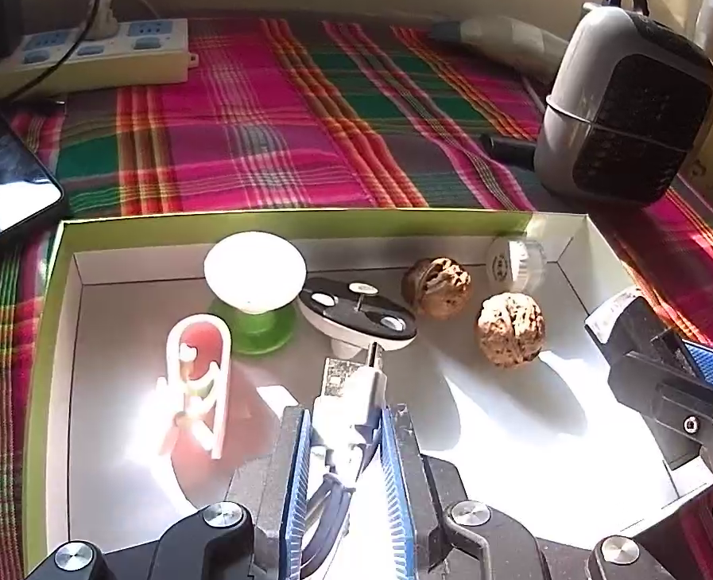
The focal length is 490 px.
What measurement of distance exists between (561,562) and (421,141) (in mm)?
279

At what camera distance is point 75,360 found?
160mm

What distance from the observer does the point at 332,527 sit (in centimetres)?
10.2

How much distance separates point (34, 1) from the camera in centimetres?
32.4

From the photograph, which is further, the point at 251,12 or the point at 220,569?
the point at 251,12

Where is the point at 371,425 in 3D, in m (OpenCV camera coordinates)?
(0.004, 0.033, 0.116)

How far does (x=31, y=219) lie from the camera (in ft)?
0.626

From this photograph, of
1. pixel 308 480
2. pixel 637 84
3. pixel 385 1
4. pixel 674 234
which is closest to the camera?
pixel 308 480

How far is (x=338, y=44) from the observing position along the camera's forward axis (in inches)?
16.05

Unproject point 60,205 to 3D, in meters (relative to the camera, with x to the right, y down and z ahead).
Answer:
(-0.141, -0.041, 0.202)

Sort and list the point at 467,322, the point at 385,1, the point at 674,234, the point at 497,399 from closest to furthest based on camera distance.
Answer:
1. the point at 497,399
2. the point at 467,322
3. the point at 674,234
4. the point at 385,1

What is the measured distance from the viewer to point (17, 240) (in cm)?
18.8

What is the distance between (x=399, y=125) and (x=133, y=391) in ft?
0.811

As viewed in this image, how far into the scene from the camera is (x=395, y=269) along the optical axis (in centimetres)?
21.6

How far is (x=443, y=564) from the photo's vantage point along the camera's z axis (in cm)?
7.0

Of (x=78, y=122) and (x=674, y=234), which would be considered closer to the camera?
(x=78, y=122)

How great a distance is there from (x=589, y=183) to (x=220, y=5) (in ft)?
1.242

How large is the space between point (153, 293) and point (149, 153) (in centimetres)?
10.2

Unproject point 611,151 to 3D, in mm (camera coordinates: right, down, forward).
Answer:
(161, -87, 270)

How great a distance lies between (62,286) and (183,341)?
0.051 m

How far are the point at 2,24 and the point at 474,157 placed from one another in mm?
345

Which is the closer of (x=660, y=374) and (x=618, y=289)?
(x=660, y=374)

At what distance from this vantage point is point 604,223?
0.982 feet
